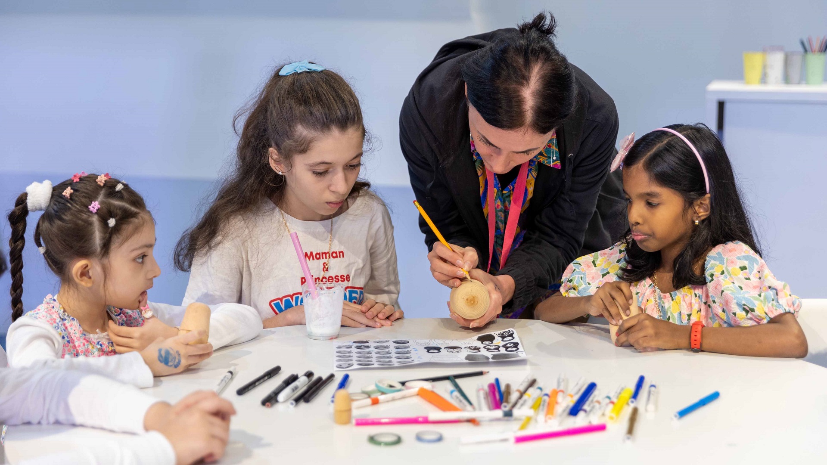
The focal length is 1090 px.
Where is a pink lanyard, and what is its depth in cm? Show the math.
Position in the image: (512, 217)
Edges: (489, 271), (521, 165)
Span in pixels = sqrt((521 - 489)**2 + (271 - 165)**2) = 111 px
Real span ~ 18.5 cm
Depth = focal length * real span / span in pixels = 1090 * 18.5 / 111 = 181.7 cm
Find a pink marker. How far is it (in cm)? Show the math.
Position in the image: (399, 420)
Edges: (353, 421), (463, 420)
Span in pixels = sqrt((463 - 353)**2 + (421 - 420)**2) = 110 px
Real span ~ 13.0 cm
Depth = focal length * real span / span in pixels = 1090 * 13.0 / 110 = 128.8 cm
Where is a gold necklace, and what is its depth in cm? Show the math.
Position in the image: (329, 241)
Edges: (279, 209), (329, 254)
Span in pixels = sqrt((329 - 279)**2 + (254 - 209)**2) = 67 px
Real span ~ 11.5 cm
Depth = focal length * real span / span in pixels = 1090 * 11.5 / 67 = 187.1 cm
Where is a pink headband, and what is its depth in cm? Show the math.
Position in the image: (693, 150)
Edges: (667, 127), (709, 193)
Span in pixels = sqrt((709 - 667)**2 + (193 - 127)**2) = 78 px
Real span ~ 11.7 cm
Depth = focal length * real span / span in pixels = 1090 * 11.7 / 78 = 163.5 cm
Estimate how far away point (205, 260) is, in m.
1.778
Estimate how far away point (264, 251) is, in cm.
182.3
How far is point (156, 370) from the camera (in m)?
1.417
